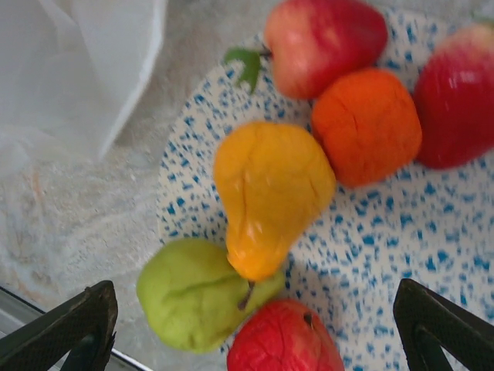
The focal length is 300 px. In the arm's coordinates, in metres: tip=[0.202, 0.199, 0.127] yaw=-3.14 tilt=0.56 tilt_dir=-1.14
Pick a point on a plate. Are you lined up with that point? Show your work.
Plate: pixel (421, 226)
Spot straight below the gripper: (288, 258)
Offset right in the picture ≈ 0.075 m
Offset up in the picture ≈ 0.014 m
Picture right, in the arm's axes = (cos(yaw), sin(yaw)) = (cos(-3.14), sin(-3.14)) = (-1.000, -0.002)
Picture up, in the arm's axes = (-sin(yaw), cos(yaw)) = (0.002, -1.000)
Move = offset right · picture right + offset up · picture up = 0.075 · (-1.000, -0.002) + 0.014 · (0.002, -1.000) = (-0.075, -0.014) m
New position = tip + move = (0.202, 0.199) + (-0.075, -0.014) = (0.127, 0.185) m
Distance to move = √((-0.075)² + (-0.014)²) = 0.076 m
Lined up (within 0.02 m)? 0.076 ≥ 0.02, so no
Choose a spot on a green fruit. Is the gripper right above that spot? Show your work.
Green fruit: pixel (191, 291)
Spot straight below the gripper: (288, 258)
Offset right in the picture ≈ -0.050 m
Offset up in the picture ≈ -0.017 m
Picture right, in the arm's axes = (cos(yaw), sin(yaw)) = (cos(-3.14), sin(-3.14)) = (-1.000, -0.002)
Picture up, in the arm's axes = (-sin(yaw), cos(yaw)) = (0.002, -1.000)
Move = offset right · picture right + offset up · picture up = -0.050 · (-1.000, -0.002) + (-0.017) · (0.002, -1.000) = (0.050, 0.017) m
New position = tip + move = (0.202, 0.199) + (0.050, 0.017) = (0.252, 0.216) m
Distance to move = √(0.050² + 0.017²) = 0.053 m
Lined up (within 0.02 m)? 0.053 ≥ 0.02, so no
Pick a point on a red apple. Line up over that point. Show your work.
Red apple: pixel (453, 94)
Spot straight below the gripper: (288, 258)
Offset right in the picture ≈ 0.080 m
Offset up in the picture ≈ 0.081 m
Picture right, in the arm's axes = (cos(yaw), sin(yaw)) = (cos(-3.14), sin(-3.14)) = (-1.000, -0.002)
Picture up, in the arm's axes = (-sin(yaw), cos(yaw)) = (0.002, -1.000)
Move = offset right · picture right + offset up · picture up = 0.080 · (-1.000, -0.002) + 0.081 · (0.002, -1.000) = (-0.080, -0.081) m
New position = tip + move = (0.202, 0.199) + (-0.080, -0.081) = (0.122, 0.118) m
Distance to move = √((-0.080)² + (-0.081)²) = 0.114 m
Lined up before moving (within 0.02 m)? 0.114 ≥ 0.02, so no
